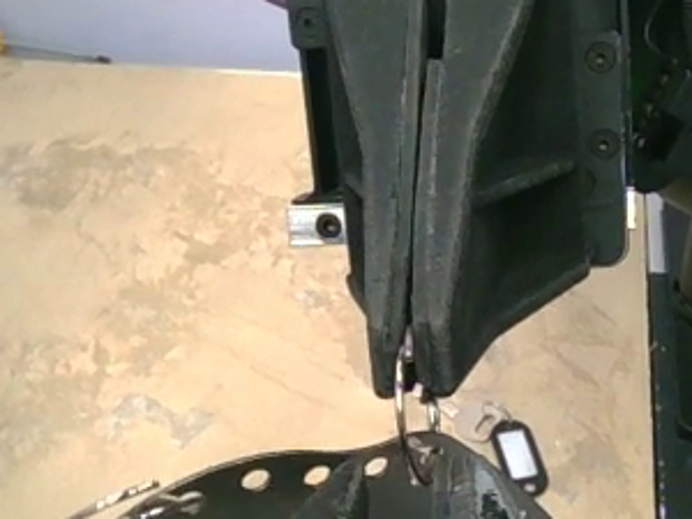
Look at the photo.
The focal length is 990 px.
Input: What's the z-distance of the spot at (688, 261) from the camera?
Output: Along the camera's viewing axis, the spot at (688, 261) is 530 millimetres out.
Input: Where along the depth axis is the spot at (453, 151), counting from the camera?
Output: From where the picture was taken, the spot at (453, 151) is about 158 millimetres away.
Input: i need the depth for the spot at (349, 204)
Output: Along the camera's viewing axis, the spot at (349, 204) is 203 millimetres out.
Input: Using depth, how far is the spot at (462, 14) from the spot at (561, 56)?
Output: The spot at (462, 14) and the spot at (561, 56) sit about 33 millimetres from each other.
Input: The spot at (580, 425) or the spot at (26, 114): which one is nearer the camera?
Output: Of the spot at (580, 425) and the spot at (26, 114), the one in front from the camera's view is the spot at (580, 425).
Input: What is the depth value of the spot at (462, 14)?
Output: The estimated depth of the spot at (462, 14) from the camera is 173 millimetres.
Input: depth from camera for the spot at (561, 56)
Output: The spot at (561, 56) has a depth from the camera of 197 millimetres.
